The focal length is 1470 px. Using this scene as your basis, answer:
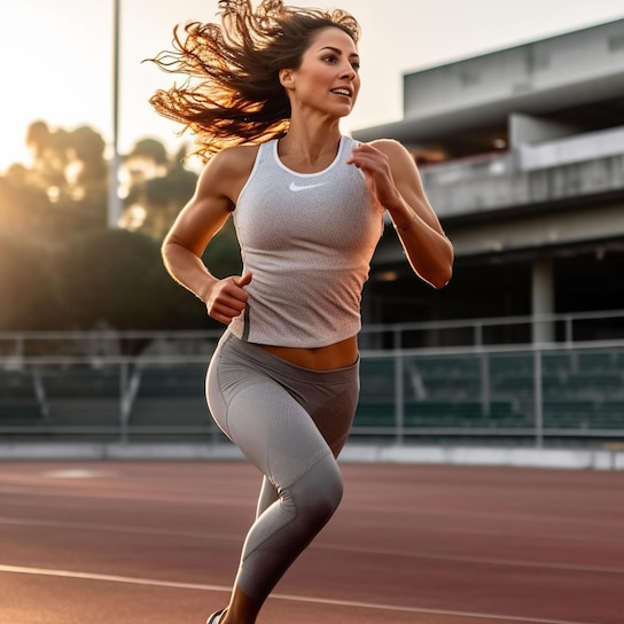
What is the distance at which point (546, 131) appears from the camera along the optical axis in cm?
4709

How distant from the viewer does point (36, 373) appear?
29.0 meters

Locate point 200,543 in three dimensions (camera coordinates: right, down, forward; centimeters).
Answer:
(-84, 175, 1111)

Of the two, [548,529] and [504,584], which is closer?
[504,584]

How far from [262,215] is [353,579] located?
4527mm

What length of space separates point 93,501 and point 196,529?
4.04 meters

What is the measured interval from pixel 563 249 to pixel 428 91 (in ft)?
41.3

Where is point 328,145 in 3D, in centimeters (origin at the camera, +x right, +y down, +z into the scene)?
(5, -54, 475)

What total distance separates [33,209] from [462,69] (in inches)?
1395

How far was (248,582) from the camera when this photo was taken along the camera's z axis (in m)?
4.41

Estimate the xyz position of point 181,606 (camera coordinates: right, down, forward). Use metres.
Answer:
(-0.66, 1.49, 7.46)

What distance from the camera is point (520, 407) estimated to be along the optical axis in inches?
971

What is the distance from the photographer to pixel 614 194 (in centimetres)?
3743

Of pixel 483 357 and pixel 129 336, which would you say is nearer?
pixel 483 357

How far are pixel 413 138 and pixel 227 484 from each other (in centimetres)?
3444

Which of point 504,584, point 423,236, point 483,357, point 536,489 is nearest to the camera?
point 423,236

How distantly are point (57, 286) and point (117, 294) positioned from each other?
2025 mm

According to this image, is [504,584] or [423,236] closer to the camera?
[423,236]

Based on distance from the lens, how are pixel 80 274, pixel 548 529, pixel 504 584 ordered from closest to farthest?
pixel 504 584 → pixel 548 529 → pixel 80 274

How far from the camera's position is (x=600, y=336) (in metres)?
27.2

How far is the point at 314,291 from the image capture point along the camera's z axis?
4527mm

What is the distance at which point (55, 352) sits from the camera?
34.5 m

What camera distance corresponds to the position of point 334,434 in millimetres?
4765
